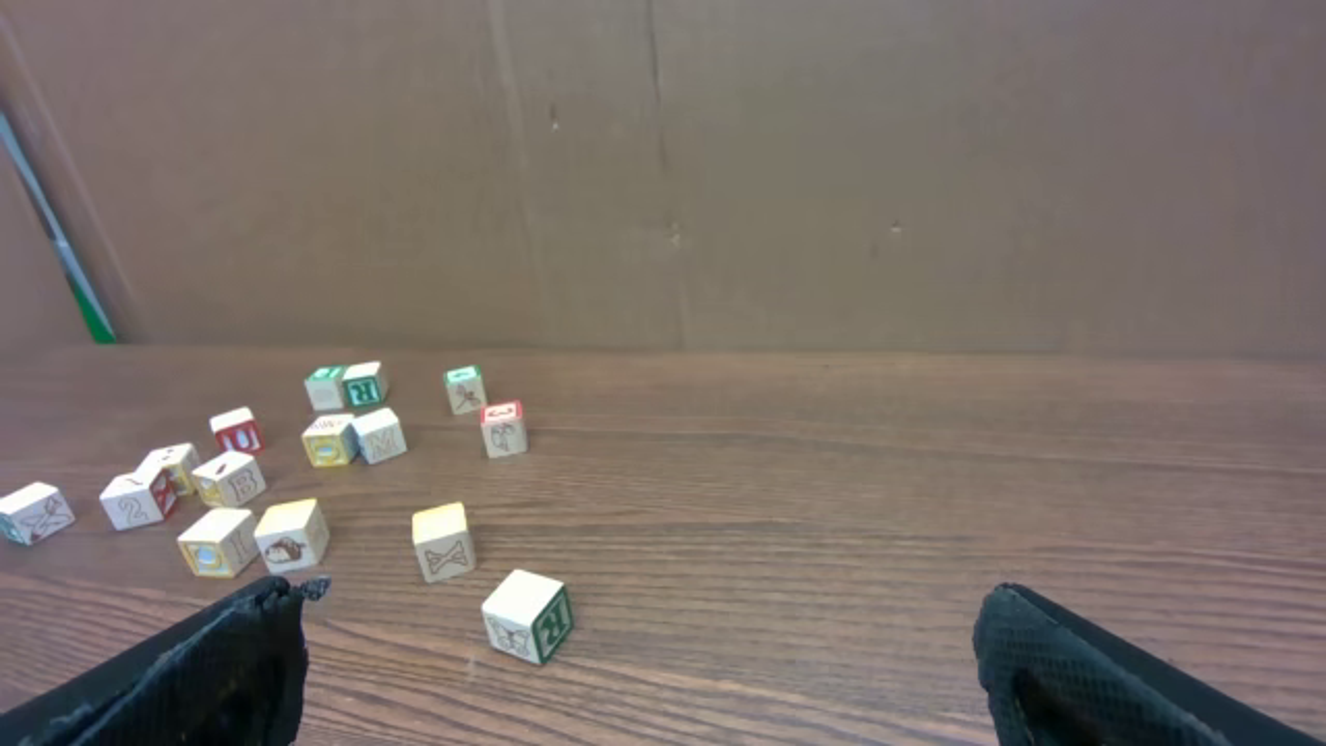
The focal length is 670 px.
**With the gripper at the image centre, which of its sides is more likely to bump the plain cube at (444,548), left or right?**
left

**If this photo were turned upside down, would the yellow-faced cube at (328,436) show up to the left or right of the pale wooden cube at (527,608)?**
right

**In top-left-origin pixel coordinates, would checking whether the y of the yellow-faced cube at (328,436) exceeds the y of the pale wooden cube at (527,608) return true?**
no

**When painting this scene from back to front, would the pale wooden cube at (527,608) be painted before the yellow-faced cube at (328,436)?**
no

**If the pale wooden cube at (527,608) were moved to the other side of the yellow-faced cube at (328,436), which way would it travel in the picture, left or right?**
left

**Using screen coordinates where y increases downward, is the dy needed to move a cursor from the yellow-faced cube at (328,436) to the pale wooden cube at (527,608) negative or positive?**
positive

